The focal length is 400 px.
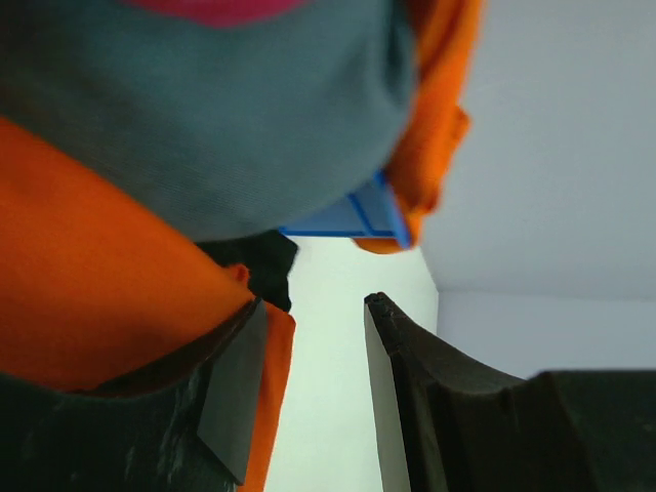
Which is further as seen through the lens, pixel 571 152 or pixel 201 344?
pixel 571 152

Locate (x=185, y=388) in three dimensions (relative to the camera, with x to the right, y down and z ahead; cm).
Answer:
(-2.6, 2.5, 7.2)

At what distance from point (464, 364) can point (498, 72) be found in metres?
0.322

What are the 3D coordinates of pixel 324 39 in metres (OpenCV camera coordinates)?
(-0.001, -0.036, 0.068)

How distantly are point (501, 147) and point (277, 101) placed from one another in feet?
1.338

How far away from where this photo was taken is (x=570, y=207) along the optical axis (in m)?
0.507

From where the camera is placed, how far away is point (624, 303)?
82.5cm

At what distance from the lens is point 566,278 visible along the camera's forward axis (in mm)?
743

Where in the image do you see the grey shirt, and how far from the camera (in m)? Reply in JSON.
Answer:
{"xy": [205, 133], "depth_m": 0.063}

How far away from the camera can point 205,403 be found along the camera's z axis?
83mm

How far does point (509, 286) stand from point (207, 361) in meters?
0.859

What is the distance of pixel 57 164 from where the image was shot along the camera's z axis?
0.195 ft

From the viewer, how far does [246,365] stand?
4.75 inches

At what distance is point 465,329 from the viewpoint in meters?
0.939

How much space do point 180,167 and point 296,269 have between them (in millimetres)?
206

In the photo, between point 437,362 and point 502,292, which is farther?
point 502,292

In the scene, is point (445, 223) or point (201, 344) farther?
point (445, 223)

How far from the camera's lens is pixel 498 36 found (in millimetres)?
299
